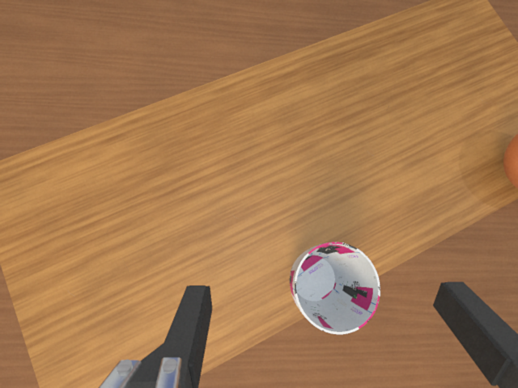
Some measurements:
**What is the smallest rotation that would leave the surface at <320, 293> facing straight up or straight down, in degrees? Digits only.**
0

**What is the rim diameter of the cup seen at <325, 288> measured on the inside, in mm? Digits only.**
62

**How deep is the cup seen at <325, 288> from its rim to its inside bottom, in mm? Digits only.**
64

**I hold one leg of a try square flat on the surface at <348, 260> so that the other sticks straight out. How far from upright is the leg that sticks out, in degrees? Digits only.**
81

